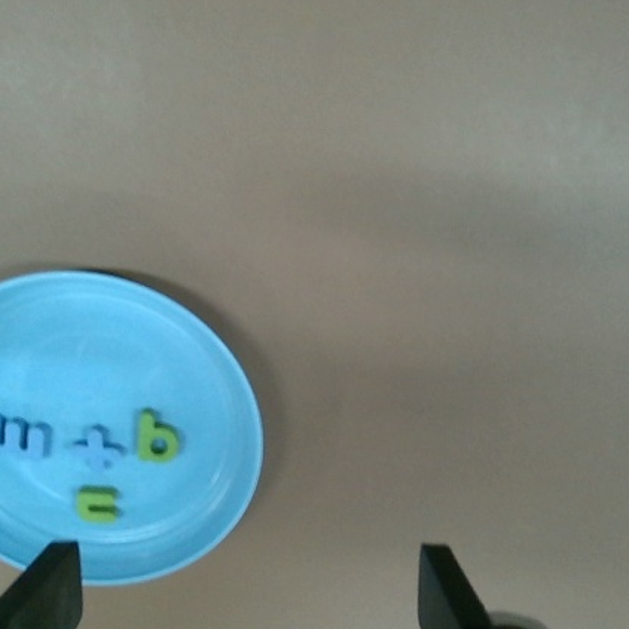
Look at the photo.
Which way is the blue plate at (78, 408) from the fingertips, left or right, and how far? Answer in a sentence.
My estimate is 0.114m to the left.

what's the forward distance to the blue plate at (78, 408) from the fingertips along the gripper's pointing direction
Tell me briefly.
Close to 0.181m.

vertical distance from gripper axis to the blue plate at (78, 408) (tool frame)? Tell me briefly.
About 0.017m up.

